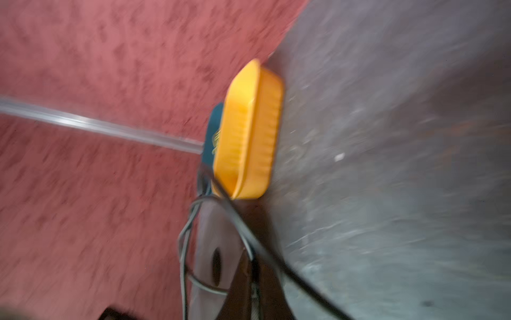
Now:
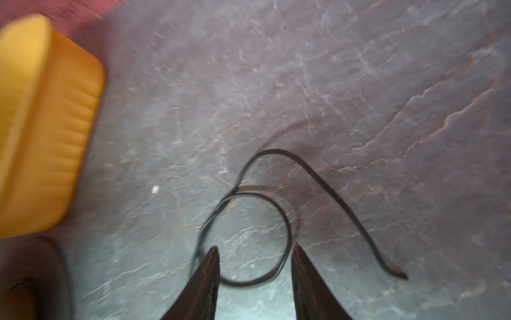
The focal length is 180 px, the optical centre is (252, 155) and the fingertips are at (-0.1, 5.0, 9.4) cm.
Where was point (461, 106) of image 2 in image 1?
out of view
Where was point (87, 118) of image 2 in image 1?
[276, 117]
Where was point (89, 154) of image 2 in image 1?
[278, 144]
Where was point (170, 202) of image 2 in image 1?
[358, 164]
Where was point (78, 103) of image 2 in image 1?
[272, 109]
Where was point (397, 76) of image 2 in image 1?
out of view
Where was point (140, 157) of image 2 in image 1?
[321, 134]
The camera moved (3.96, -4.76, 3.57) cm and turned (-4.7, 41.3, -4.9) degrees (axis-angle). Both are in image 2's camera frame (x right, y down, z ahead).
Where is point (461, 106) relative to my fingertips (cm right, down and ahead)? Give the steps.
In image 1: out of view, so can't triangulate
Estimated depth ≈ 11.2 cm
Right of the camera ≈ 13.1 cm
Down from the camera ≈ -2.9 cm
Offset = (right, down, depth) - fingertips = (13.1, -2.9, 11.2) - (-0.1, 5.0, 9.4) = (13.2, -7.9, 1.8) cm
Between the fingers? no
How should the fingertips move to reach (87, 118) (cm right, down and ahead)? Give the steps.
In image 1: (276, 117)
Lens distortion: small
With the camera's turn undone = (276, 117) rotated by (4.7, -41.3, 4.9) degrees = (136, 88)
Disparity in x = 136 - 87 = 49 px
Pixels from centre = 136 - 252 = -116 px
Depth = (focal length * move right - pixels from centre * move ahead) / disparity = (180 * 3.96 - (-116) * 3.57) / 49 = (712.8 - (-414.12)) / 49 = 1126.92 / 49 = 23.0 cm
Right of the camera ≈ -21.1 cm
Down from the camera ≈ -4.5 cm
Offset = (right, down, depth) - fingertips = (-21.1, -4.5, 23.0) - (-0.1, 5.0, 9.4) = (-21.0, -9.5, 13.6) cm
Between the fingers? no
